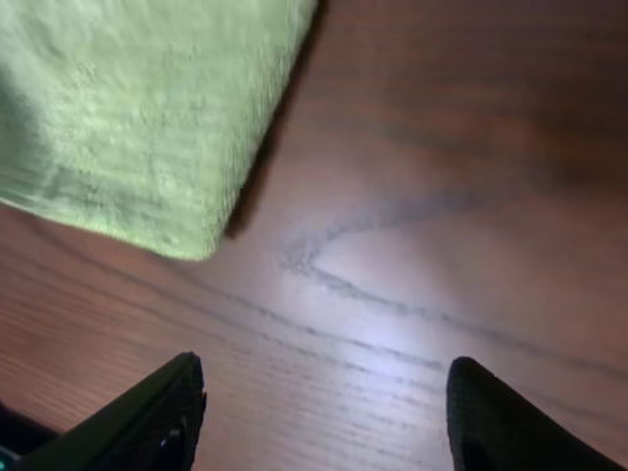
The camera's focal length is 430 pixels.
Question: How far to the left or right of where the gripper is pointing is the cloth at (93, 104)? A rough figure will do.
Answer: Laterally, the cloth at (93, 104) lies away from the gripper tips by 11 cm to the left.

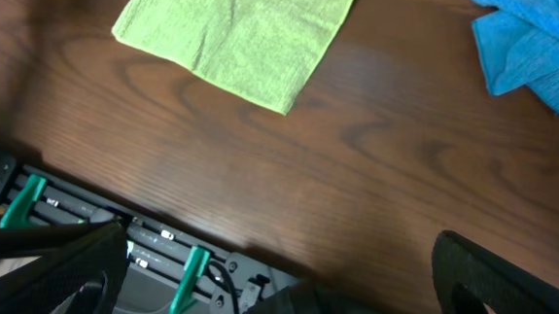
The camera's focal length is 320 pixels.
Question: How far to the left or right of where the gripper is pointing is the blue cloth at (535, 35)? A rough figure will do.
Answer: Laterally, the blue cloth at (535, 35) lies away from the gripper tips by 30 cm to the right.

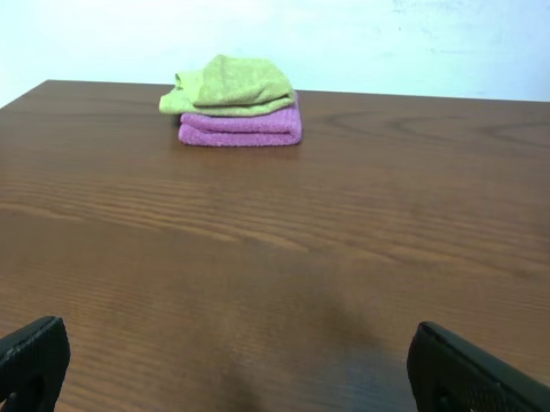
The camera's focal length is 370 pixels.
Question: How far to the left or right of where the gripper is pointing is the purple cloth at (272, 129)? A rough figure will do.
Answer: Laterally, the purple cloth at (272, 129) lies away from the gripper tips by 4 cm to the right.

